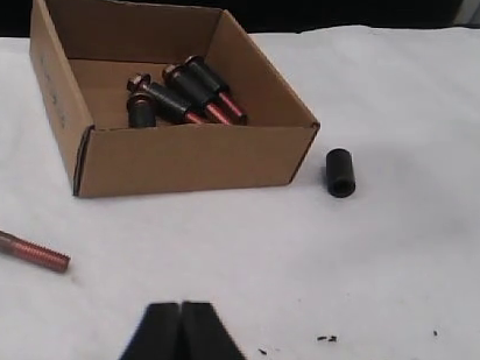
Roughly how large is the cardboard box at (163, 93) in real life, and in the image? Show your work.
Physical span ≈ 16.5 cm
Opposite edges: (42, 93), (295, 93)
Span in pixels = 295 - 42 = 253 px
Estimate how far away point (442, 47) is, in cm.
64.0
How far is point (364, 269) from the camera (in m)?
0.345
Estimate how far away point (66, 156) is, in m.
0.335
